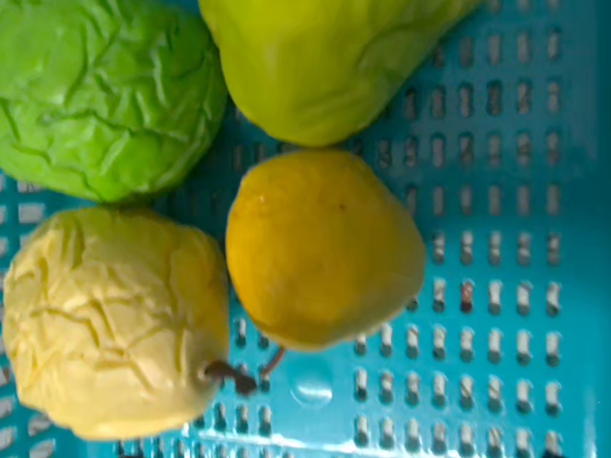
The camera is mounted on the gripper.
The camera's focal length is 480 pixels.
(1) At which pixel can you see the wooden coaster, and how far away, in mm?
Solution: no wooden coaster visible
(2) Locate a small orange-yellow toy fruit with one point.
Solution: (323, 248)
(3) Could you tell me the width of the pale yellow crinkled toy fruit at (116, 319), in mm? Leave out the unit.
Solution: 59
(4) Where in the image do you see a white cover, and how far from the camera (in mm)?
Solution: not in view
